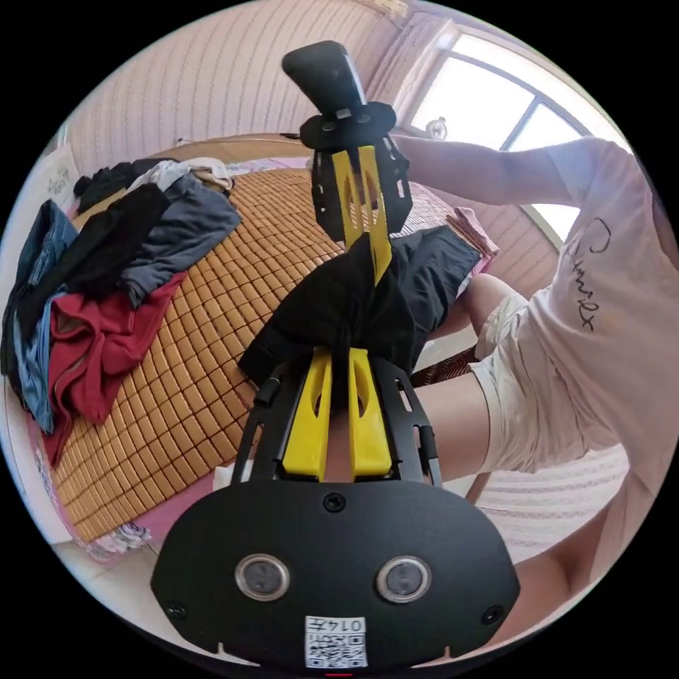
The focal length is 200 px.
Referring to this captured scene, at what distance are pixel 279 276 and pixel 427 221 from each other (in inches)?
34.44

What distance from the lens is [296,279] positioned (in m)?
0.423

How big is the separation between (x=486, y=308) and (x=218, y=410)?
829 millimetres

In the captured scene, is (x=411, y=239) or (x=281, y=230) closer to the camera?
(x=281, y=230)

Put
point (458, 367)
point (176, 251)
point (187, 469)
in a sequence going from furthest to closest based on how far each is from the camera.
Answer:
point (458, 367) > point (176, 251) > point (187, 469)

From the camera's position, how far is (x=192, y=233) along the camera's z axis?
34.9 centimetres

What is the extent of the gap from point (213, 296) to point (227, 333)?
9.2 cm

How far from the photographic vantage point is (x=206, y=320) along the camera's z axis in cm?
32.1

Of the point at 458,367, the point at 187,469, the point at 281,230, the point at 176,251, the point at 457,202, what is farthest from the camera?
the point at 457,202

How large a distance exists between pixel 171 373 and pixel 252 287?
23.2 cm

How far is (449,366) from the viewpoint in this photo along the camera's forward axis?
694 millimetres

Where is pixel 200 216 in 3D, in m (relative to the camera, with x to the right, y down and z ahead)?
(-0.339, -0.313, 0.345)

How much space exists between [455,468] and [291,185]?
1.004 m

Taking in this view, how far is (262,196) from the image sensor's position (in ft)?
1.806

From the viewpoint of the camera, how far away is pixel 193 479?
0.212m

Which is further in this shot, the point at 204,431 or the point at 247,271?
the point at 247,271

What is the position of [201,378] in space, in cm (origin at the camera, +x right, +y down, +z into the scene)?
(-23.3, 5.1, 28.1)

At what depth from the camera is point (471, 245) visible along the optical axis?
0.910 metres

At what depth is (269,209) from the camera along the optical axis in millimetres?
522

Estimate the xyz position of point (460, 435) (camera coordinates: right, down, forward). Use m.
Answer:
(0.174, 0.129, 0.244)

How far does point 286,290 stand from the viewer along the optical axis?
0.405 metres

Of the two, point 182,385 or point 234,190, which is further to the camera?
point 234,190

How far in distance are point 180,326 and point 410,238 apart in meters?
0.749
